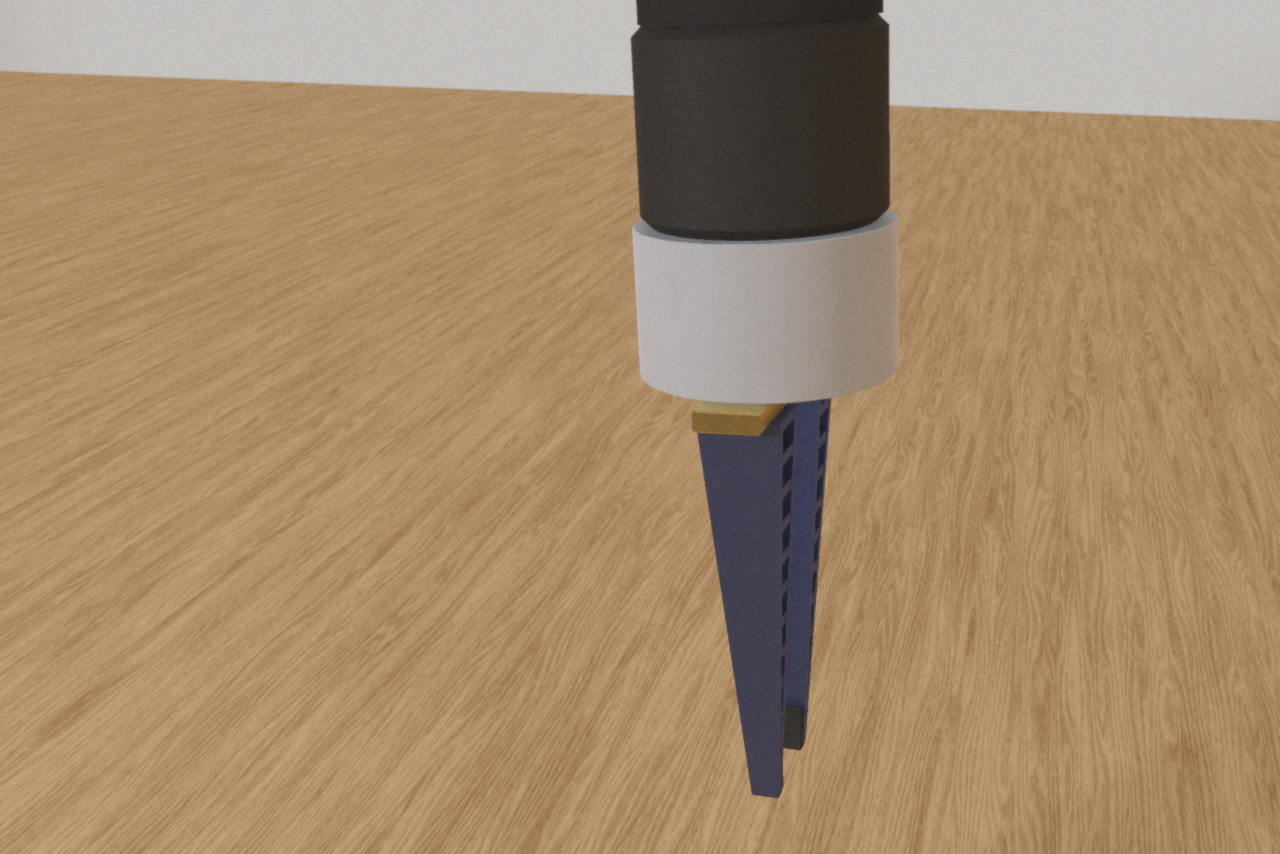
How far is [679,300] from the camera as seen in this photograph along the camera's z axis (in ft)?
1.24

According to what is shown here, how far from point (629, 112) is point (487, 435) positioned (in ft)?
8.49

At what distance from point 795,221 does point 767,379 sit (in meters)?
0.04

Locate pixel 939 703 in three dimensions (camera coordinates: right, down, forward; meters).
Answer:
(0.205, 0.189, 1.010)

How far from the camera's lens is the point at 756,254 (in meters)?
0.36

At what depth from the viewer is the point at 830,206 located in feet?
1.20

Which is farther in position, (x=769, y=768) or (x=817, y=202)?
(x=769, y=768)

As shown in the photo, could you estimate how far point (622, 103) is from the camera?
13.587ft

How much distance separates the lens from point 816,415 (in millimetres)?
424

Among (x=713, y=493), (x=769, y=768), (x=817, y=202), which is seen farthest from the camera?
(x=769, y=768)

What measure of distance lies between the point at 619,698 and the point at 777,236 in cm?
68.9

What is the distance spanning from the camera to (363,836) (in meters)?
0.86

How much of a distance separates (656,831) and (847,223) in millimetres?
576

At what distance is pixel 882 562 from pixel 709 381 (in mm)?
877

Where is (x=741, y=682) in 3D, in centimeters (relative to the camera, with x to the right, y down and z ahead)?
(2.9, 7.2, 41.8)

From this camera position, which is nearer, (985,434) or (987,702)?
(987,702)

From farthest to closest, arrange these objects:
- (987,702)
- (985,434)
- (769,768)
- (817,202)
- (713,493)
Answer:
(985,434), (987,702), (769,768), (713,493), (817,202)

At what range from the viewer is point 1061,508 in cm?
134.2

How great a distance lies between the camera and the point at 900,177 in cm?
301.3

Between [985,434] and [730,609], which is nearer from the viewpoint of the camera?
[730,609]

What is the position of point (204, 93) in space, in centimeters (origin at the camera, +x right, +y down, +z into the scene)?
(-127.2, -97.4, 430.3)

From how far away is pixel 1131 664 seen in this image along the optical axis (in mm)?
1064

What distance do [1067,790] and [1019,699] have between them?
0.11 meters
